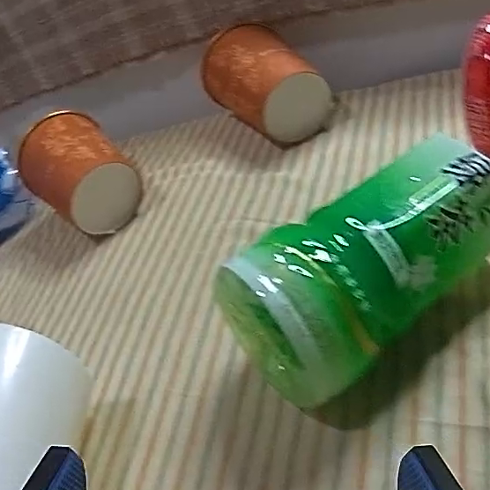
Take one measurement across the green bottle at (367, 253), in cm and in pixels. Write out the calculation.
True size: about 5.5 cm
Opposite edges: (329, 202), (417, 321)
Size in the image = sqrt((417 - 329)^2 + (321 - 202)^2) = 148 px
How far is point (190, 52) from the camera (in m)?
0.391
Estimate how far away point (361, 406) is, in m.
0.210
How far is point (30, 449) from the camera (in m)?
0.201
